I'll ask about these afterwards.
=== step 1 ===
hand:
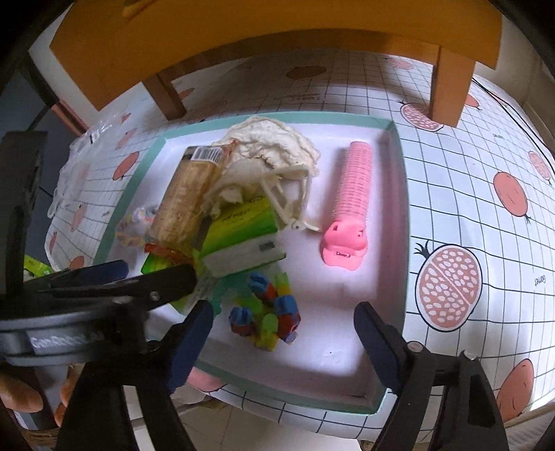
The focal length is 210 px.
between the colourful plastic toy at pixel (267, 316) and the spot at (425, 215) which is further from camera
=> spot at (425, 215)
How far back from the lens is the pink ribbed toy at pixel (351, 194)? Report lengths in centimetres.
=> 14.0
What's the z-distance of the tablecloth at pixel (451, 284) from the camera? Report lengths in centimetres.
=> 12.4
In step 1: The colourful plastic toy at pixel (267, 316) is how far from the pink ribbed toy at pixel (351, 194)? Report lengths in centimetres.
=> 9.8
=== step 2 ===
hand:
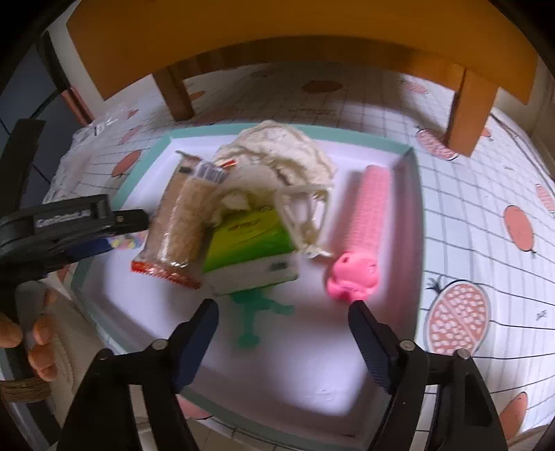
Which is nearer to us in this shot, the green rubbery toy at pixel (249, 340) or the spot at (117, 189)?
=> green rubbery toy at pixel (249, 340)
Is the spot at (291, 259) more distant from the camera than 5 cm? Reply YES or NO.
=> YES.
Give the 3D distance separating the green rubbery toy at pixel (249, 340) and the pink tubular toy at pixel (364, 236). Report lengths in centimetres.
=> 10.0
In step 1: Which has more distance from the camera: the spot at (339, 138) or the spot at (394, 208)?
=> spot at (339, 138)
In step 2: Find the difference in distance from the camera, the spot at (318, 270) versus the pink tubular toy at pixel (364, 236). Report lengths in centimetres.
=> 2.2
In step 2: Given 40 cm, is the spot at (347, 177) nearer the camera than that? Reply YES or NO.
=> YES.
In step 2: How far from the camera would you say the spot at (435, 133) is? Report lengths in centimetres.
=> 20.5
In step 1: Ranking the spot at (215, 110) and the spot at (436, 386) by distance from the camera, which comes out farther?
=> spot at (215, 110)
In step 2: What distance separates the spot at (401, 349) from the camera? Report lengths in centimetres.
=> 6.5
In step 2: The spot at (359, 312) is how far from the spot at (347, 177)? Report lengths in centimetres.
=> 13.0
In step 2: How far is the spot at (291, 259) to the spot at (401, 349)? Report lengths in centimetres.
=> 6.8
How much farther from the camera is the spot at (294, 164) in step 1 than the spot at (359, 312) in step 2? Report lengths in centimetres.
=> 6.4
